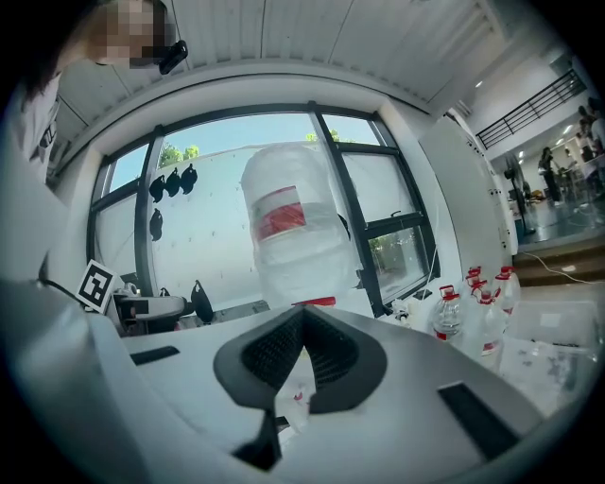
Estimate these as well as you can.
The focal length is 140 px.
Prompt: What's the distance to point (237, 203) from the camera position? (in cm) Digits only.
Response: 100.8

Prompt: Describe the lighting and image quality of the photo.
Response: Bright daylight, fisheye distortion, slightly soft

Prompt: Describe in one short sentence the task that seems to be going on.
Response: The gripper seems to be handling a large clear water bottle with a red label.

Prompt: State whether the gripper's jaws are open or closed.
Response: Nearly closed, tips together

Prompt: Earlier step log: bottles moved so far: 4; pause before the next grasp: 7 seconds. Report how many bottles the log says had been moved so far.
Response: 4 bottles

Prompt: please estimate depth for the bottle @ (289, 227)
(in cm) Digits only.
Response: 30.2

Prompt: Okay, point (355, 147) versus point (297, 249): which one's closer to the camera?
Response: point (297, 249)

